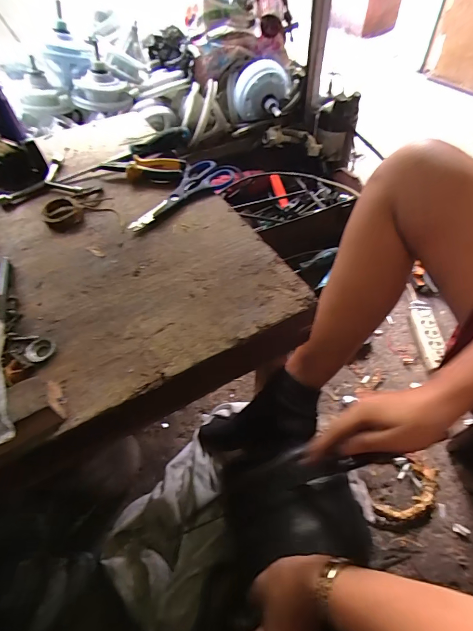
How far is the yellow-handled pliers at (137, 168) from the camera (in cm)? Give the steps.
Opposite edges: (99, 166), (183, 171)
True span across the line of sight ≈ 14.5 cm
Span in pixels = √((183 - 99)² + (171 - 166)²) = 84 px
Focal length ≈ 340 px
Distance = focal length · true span / span in pixels = 340 · 14.5 / 84 = 58.7 cm
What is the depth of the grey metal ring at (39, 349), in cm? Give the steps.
Opposite edges: (23, 351), (56, 351)
True span across the line of sight ≈ 3.5 cm
Span in pixels = 56 - 23 = 33 px
Distance = focal length · true span / span in pixels = 340 · 3.5 / 33 = 36.1 cm
